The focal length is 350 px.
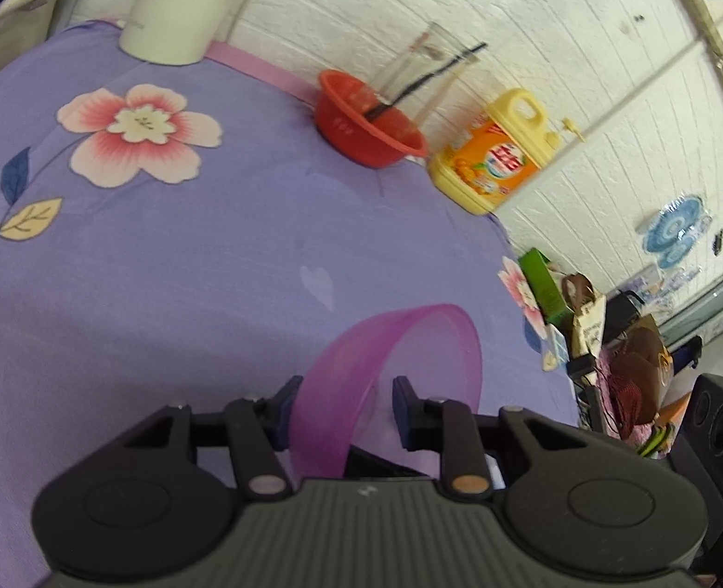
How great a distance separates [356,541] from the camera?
0.045 m

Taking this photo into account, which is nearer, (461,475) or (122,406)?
(461,475)

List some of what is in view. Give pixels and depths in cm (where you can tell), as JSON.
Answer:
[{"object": "bowl", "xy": [434, 335]}, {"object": "lilac flowered bench cloth", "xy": [174, 270], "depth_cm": 20.0}]

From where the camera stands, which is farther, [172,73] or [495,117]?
[495,117]

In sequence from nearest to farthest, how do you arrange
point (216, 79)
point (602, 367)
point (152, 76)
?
point (152, 76), point (216, 79), point (602, 367)

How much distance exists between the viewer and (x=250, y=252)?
0.814ft

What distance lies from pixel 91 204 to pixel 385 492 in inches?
9.60

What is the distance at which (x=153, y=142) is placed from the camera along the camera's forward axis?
237 millimetres

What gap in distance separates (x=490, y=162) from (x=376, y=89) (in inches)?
9.57

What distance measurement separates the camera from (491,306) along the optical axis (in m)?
0.451

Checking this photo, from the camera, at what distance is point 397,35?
431mm

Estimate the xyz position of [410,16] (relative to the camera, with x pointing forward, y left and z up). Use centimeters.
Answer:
(40.3, -7.1, 42.7)

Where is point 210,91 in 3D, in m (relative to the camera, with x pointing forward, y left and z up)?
(0.326, 0.177, 0.235)

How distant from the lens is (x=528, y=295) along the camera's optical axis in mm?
576

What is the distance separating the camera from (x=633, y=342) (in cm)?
116.4

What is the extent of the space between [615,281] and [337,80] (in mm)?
1282

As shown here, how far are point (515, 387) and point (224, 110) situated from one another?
46.8cm

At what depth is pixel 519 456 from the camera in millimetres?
73
